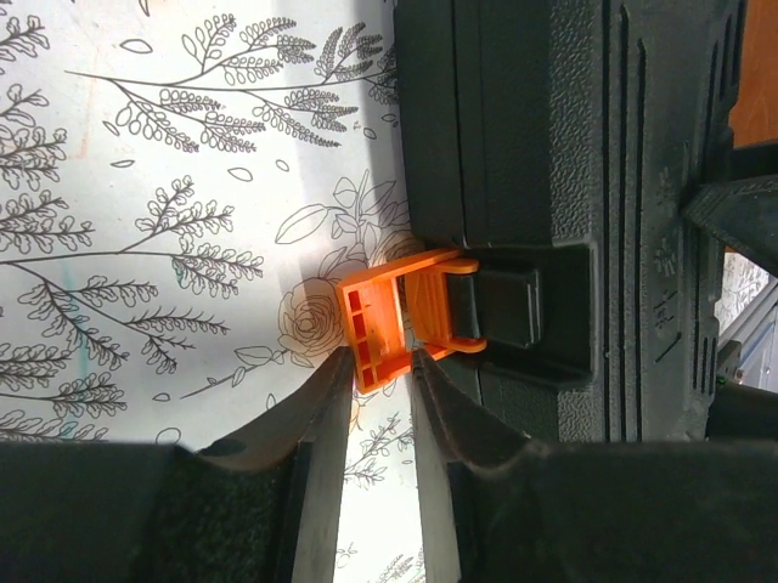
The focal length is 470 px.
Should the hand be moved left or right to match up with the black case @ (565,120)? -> right
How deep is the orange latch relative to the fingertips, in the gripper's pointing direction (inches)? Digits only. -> 0.4
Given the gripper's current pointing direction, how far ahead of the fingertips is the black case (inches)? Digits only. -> 1.1
